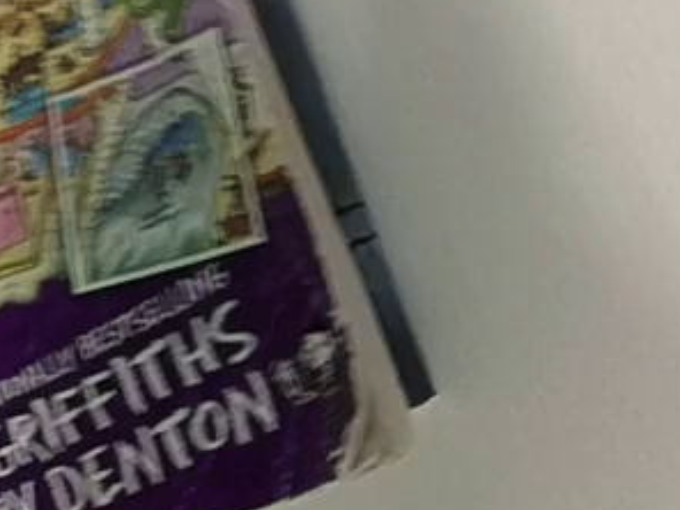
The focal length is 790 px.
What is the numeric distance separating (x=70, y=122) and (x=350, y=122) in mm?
62

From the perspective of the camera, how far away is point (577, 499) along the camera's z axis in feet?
0.514

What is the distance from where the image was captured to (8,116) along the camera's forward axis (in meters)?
0.146

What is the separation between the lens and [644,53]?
0.161m

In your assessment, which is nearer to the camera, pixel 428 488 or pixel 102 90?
pixel 102 90

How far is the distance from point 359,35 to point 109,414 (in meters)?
0.099

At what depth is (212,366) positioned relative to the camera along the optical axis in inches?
5.15

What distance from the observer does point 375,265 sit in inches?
6.69

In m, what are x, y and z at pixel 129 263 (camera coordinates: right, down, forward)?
(-0.037, 0.002, 0.136)

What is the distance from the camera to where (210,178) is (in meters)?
0.134

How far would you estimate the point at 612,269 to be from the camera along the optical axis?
0.522 ft

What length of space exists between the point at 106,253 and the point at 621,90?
0.364 feet

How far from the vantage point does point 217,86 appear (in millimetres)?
135

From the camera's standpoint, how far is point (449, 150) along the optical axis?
0.552 feet

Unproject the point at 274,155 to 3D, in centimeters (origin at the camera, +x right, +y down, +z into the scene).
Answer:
(-1.1, -1.7, 13.1)

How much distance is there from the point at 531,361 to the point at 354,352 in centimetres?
5.2

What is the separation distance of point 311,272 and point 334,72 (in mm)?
64

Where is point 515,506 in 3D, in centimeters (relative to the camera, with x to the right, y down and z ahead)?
(3.7, 5.3, 15.9)

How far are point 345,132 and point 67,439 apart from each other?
88mm

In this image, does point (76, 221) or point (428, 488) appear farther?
point (428, 488)
